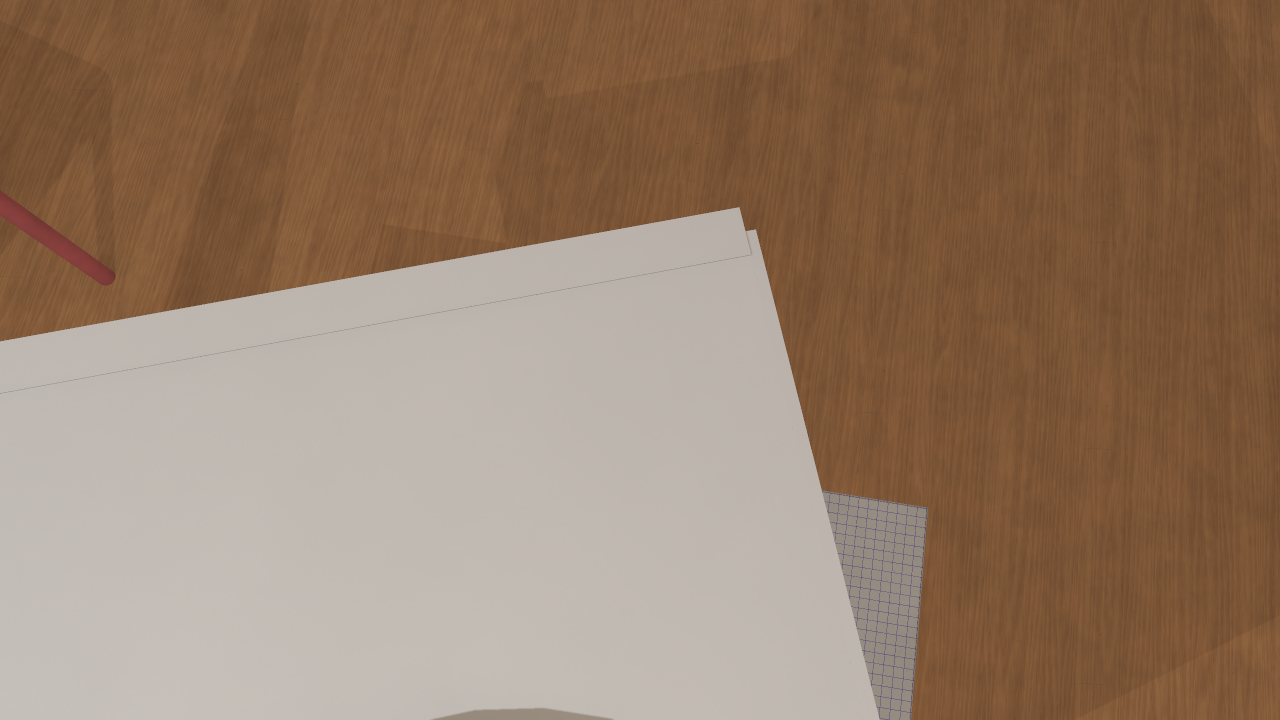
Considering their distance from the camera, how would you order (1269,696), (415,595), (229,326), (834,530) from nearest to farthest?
(415,595) < (229,326) < (834,530) < (1269,696)

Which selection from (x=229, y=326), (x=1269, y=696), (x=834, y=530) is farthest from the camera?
(x=1269, y=696)

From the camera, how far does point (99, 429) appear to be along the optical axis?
0.29 m

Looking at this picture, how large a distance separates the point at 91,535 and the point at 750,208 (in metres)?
1.45

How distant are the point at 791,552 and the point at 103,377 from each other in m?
0.21

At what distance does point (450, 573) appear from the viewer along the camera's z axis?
27.7 centimetres

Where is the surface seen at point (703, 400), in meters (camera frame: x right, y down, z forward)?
(0.019, 0.012, 0.292)

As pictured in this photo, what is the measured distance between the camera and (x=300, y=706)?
26.7cm

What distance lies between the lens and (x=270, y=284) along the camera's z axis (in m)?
1.61

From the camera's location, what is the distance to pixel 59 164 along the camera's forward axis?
5.487ft

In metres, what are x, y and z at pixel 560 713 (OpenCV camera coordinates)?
(-0.022, 0.097, 0.266)

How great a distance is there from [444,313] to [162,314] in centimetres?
8.6

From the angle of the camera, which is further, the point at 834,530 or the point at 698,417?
the point at 834,530

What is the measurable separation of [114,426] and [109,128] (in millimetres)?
1654

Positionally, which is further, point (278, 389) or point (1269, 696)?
point (1269, 696)

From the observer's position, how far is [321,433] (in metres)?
0.29

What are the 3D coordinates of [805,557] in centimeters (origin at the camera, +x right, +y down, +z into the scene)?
(4.7, 5.7, 27.9)

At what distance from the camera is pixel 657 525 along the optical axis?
0.28 metres

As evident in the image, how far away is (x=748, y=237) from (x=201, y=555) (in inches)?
7.40

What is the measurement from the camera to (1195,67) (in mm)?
1732

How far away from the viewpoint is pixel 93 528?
0.920ft

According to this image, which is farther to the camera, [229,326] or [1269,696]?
[1269,696]

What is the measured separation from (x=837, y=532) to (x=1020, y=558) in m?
0.81
